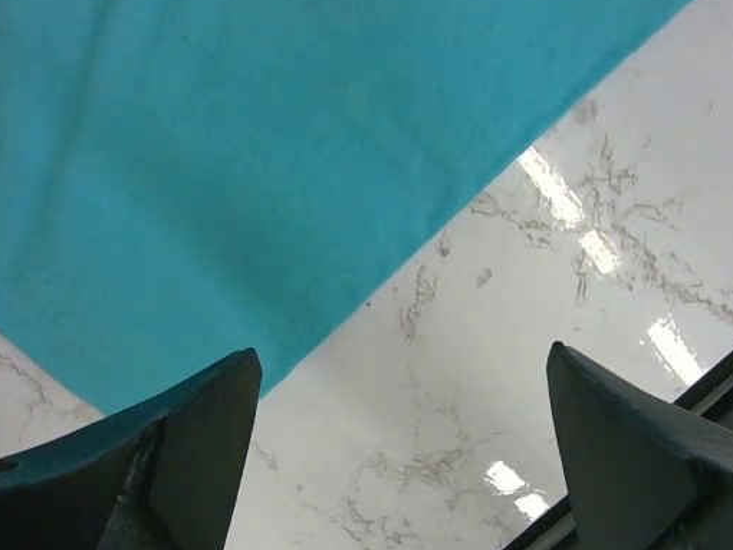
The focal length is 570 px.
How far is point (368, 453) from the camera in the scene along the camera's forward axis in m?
0.297

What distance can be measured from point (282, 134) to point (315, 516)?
20.0 centimetres

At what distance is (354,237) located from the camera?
0.266m

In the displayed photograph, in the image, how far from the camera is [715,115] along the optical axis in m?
0.271

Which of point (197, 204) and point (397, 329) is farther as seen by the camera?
point (397, 329)

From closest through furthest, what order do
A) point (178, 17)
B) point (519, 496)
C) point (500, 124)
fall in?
point (178, 17)
point (500, 124)
point (519, 496)

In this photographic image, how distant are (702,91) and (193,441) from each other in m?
0.282

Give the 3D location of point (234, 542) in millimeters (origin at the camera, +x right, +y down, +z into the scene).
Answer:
(-70, 144, 302)

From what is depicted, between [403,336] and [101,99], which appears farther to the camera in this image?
[403,336]

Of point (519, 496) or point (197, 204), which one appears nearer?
point (197, 204)

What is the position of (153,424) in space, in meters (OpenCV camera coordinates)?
(-0.035, 0.025, 0.095)

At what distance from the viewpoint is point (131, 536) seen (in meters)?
0.082

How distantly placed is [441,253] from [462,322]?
0.125 ft

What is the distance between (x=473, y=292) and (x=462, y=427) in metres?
0.076

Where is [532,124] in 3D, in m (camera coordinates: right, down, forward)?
(0.078, -0.071, 0.261)

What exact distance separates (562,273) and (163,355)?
0.657ft

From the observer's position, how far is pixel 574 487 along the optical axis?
0.123m

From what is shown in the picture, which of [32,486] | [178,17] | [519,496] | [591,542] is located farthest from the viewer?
[519,496]

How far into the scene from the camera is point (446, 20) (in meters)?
0.246

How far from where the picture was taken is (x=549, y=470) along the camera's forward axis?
1.030 feet

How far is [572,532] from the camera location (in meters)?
0.326

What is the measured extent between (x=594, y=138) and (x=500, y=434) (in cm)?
16.3

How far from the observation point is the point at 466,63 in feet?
0.825
